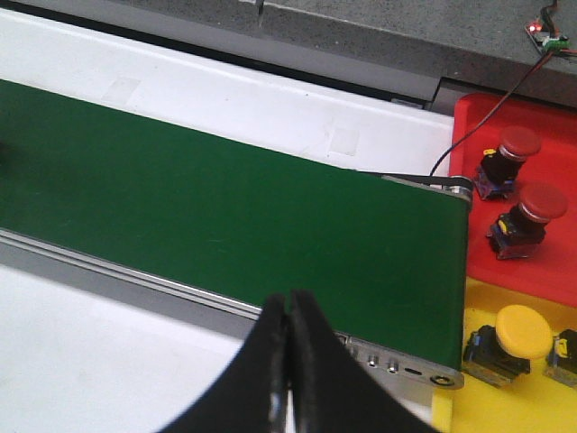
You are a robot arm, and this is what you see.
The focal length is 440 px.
Query: If this photo were flipped vertically, which side would the red tray at x=545, y=275 be on, left or right?
Result: right
Query: Which side edge of the image is the red tray at x=545, y=275 not close to, left or right?
Result: left
Query: To push the yellow button at x=524, y=333 off the farther of the photo's left and right edges, which side of it do I poke, left or right?
Result: right
Query: Cutting the print down the middle and keeping only the right piece, would you still have most of the yellow button at x=524, y=333?
Result: yes
Query: Measuring in pixels up from the bottom edge of the photo, is the yellow button at x=524, y=333 at a greater height than the red button at x=519, y=140?
Result: no
